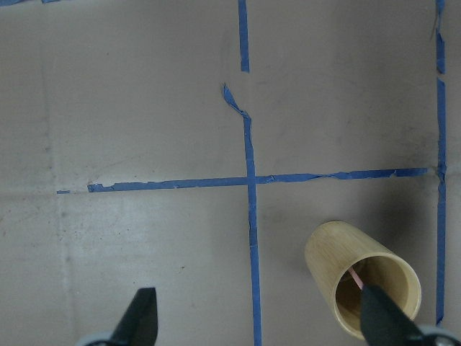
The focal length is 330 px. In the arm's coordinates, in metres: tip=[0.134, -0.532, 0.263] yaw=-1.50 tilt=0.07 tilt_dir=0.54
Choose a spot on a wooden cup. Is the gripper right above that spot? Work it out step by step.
Wooden cup: pixel (338, 246)
Spot straight below the gripper: (249, 213)
Gap right in the picture ≈ 0.090 m
Gap up in the picture ≈ -0.023 m
Picture right, in the arm's axes = (cos(yaw), sin(yaw)) = (cos(-1.50), sin(-1.50)) = (0.071, -0.997)
Picture up, in the arm's axes = (-sin(yaw), cos(yaw)) = (0.997, 0.071)
Move = gap right × picture right + gap up × picture up = 0.090 × (0.071, -0.997) + (-0.023) × (0.997, 0.071) = (-0.017, -0.091) m
Goal = tip + move = (0.134, -0.532) + (-0.017, -0.091) = (0.117, -0.623) m
Length of the move = √((-0.017)² + (-0.091)²) = 0.093 m
Lined up (within 0.02 m)? 0.093 ≥ 0.02, so no
